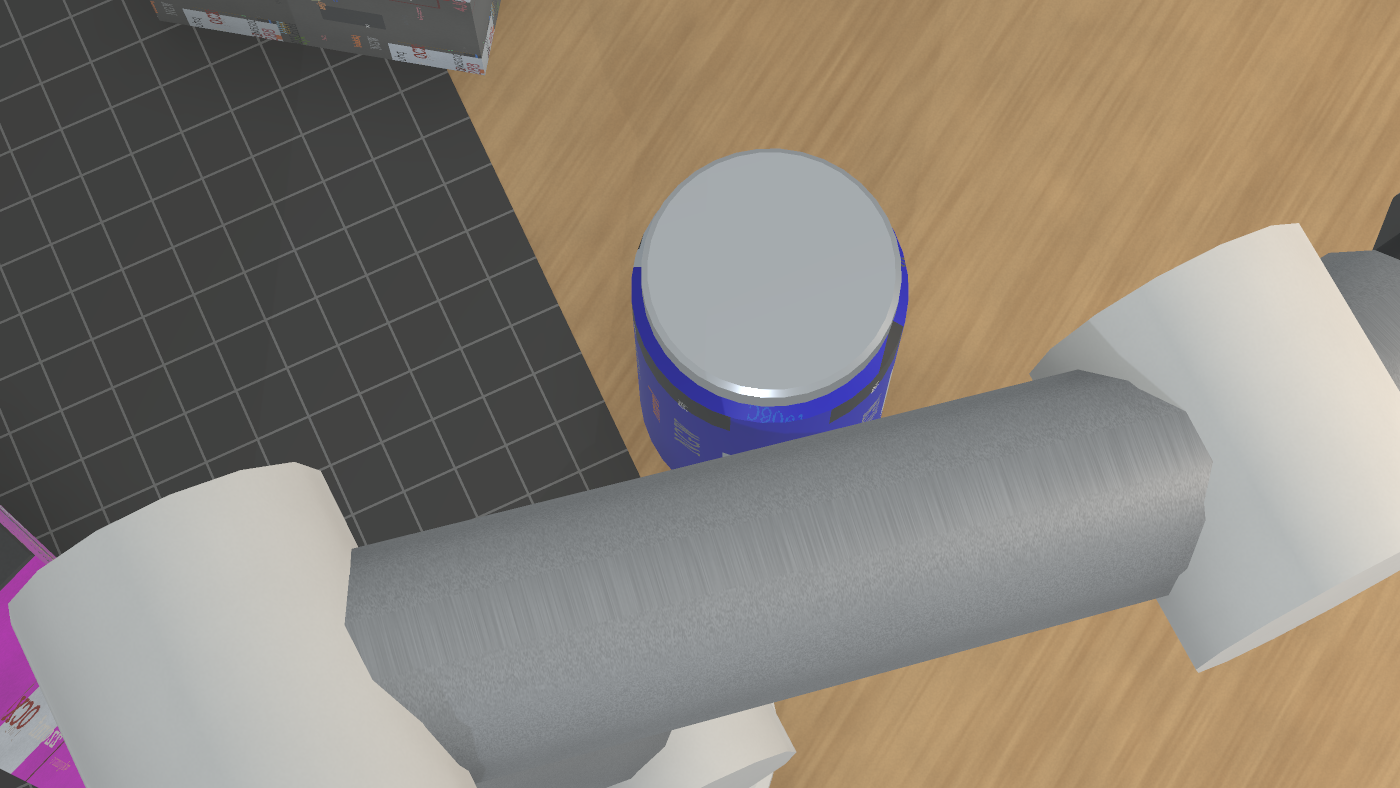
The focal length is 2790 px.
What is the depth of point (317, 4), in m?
1.005
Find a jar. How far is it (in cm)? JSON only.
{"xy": [764, 306], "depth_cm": 86.4}
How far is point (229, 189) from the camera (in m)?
1.035
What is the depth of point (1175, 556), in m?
0.648
